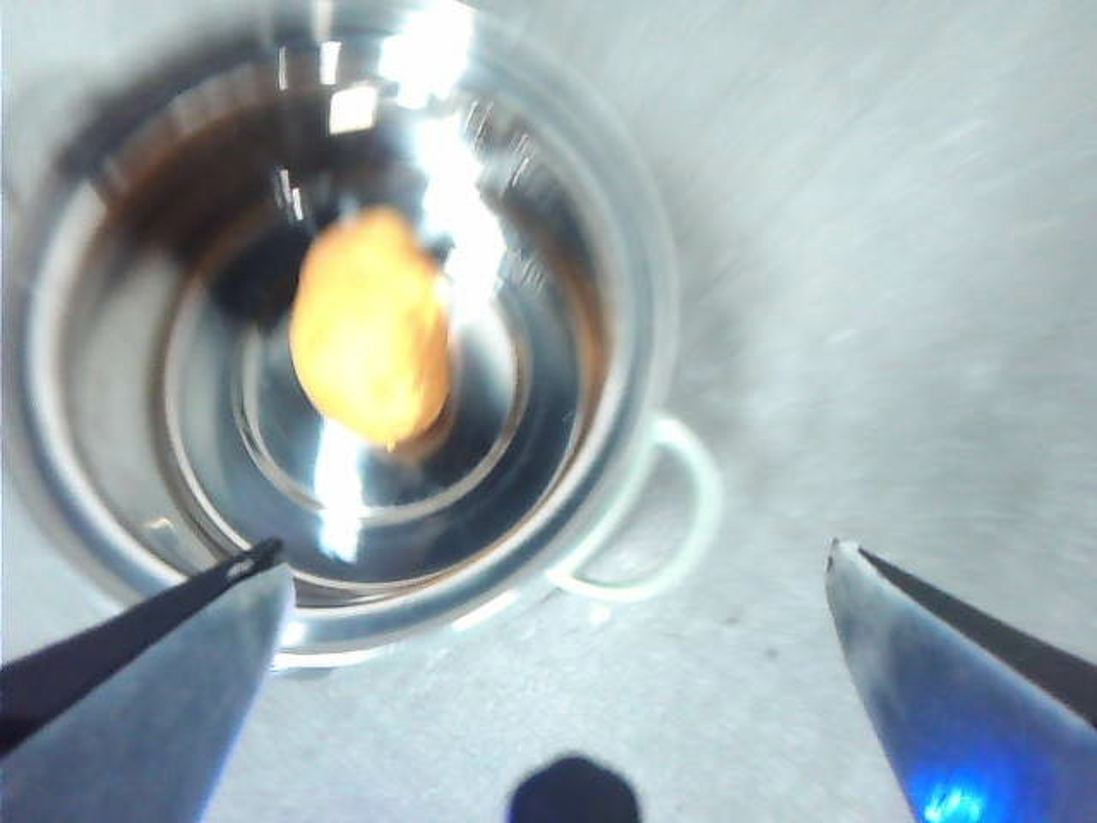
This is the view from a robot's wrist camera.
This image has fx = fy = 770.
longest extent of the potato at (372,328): 9.8 centimetres
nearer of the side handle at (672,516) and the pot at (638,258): the pot
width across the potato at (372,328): 6.4 centimetres
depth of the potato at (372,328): 29.8 centimetres
